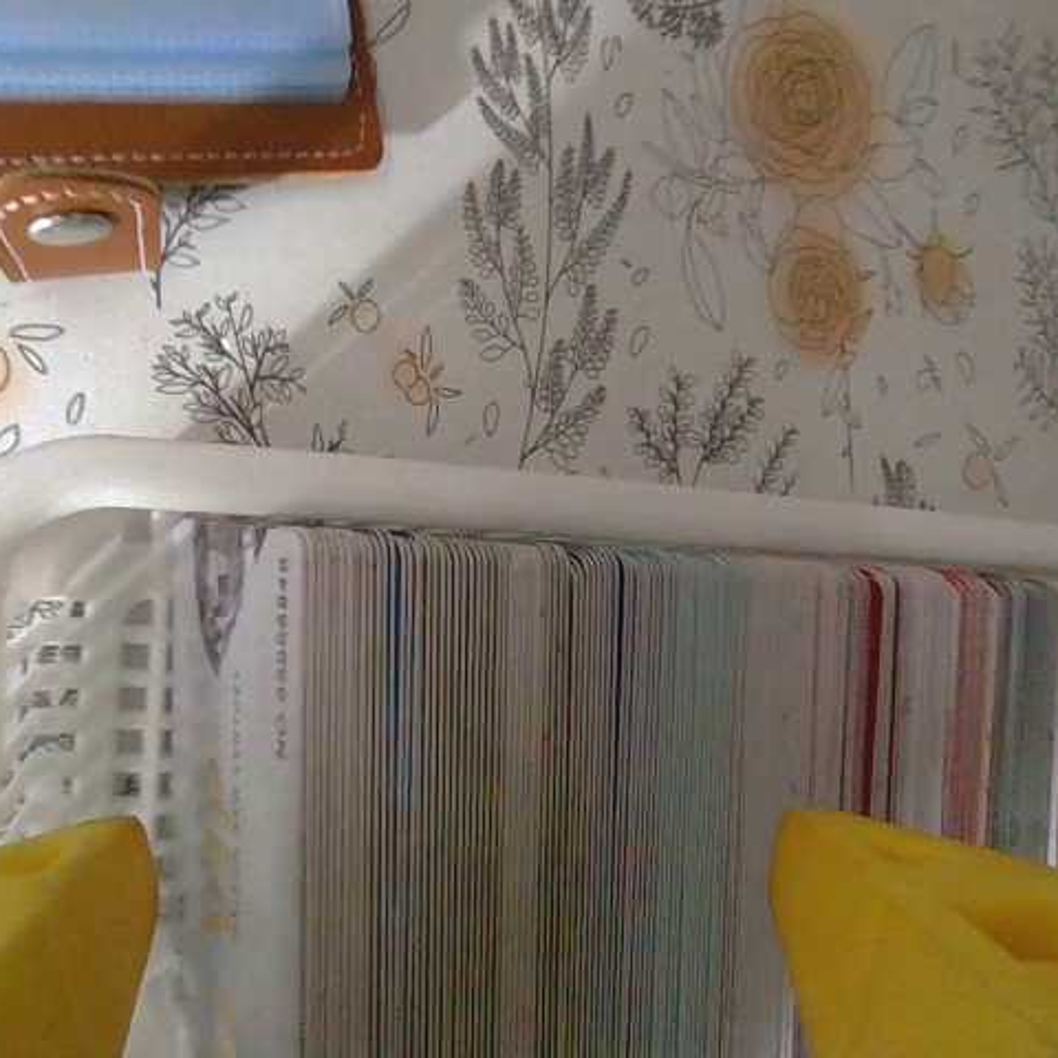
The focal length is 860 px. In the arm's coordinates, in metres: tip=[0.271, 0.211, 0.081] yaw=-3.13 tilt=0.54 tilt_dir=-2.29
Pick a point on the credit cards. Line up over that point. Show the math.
Credit cards: pixel (624, 772)
Spot straight below the gripper: (425, 816)
Error right in the image ≈ 0.028 m
Error up in the image ≈ 0.002 m
Image right, in the arm's axes = (cos(yaw), sin(yaw)) = (cos(-3.13), sin(-3.13)) = (-1.000, -0.012)
Image up, in the arm's axes = (-sin(yaw), cos(yaw)) = (0.012, -1.000)
Move = error right × image right + error up × image up = 0.028 × (-1.000, -0.012) + 0.002 × (0.012, -1.000) = (-0.028, -0.002) m
New position = tip + move = (0.271, 0.211) + (-0.028, -0.002) = (0.243, 0.209) m
Length of the move = √((-0.028)² + (-0.002)²) = 0.028 m
Lined up to begin with (within 0.02 m)? 0.028 ≥ 0.02, so no
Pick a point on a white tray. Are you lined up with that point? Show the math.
White tray: pixel (406, 477)
Spot straight below the gripper: (425, 816)
Error right in the image ≈ 0.003 m
Error up in the image ≈ 0.042 m
Image right, in the arm's axes = (cos(yaw), sin(yaw)) = (cos(-3.13), sin(-3.13)) = (-1.000, -0.012)
Image up, in the arm's axes = (-sin(yaw), cos(yaw)) = (0.012, -1.000)
Move = error right × image right + error up × image up = 0.003 × (-1.000, -0.012) + 0.042 × (0.012, -1.000) = (-0.002, -0.042) m
New position = tip + move = (0.271, 0.211) + (-0.002, -0.042) = (0.269, 0.169) m
Length of the move = √((-0.002)² + (-0.042)²) = 0.042 m
Lined up (within 0.02 m)? 0.042 ≥ 0.02, so no
